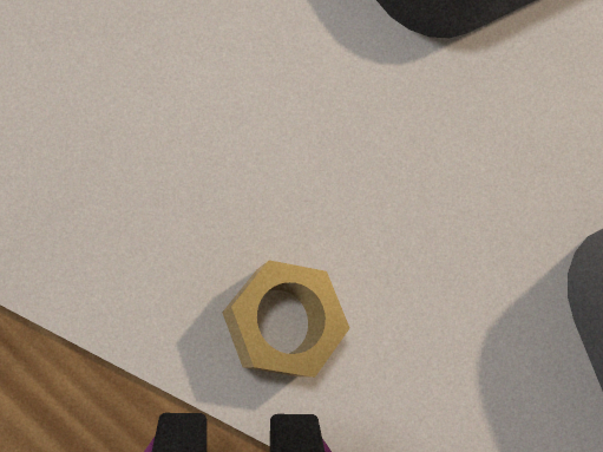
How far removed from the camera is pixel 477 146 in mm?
180

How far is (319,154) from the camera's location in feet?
0.535

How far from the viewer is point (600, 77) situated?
0.201 m

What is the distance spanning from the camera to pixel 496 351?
0.539 ft

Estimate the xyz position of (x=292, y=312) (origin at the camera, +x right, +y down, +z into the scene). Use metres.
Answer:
(-0.003, 0.023, 0.149)

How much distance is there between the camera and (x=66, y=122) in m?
0.143

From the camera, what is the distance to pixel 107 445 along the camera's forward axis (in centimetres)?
12.9

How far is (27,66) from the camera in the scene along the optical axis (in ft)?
0.472

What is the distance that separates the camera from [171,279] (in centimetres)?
14.2

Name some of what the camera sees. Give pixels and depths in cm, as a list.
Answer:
- nut [315, 307]: 14.3 cm
